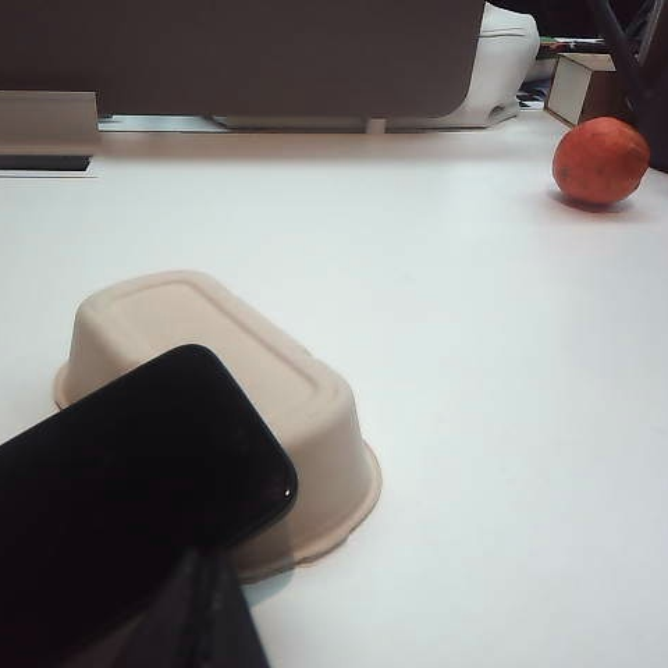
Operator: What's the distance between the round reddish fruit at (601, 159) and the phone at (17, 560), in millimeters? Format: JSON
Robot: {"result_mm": 566}
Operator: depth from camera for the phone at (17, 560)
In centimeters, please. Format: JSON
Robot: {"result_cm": 21.2}
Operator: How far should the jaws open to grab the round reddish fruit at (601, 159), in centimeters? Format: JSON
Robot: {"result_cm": 7.6}
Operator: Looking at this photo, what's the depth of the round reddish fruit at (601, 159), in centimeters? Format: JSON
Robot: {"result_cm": 56.4}
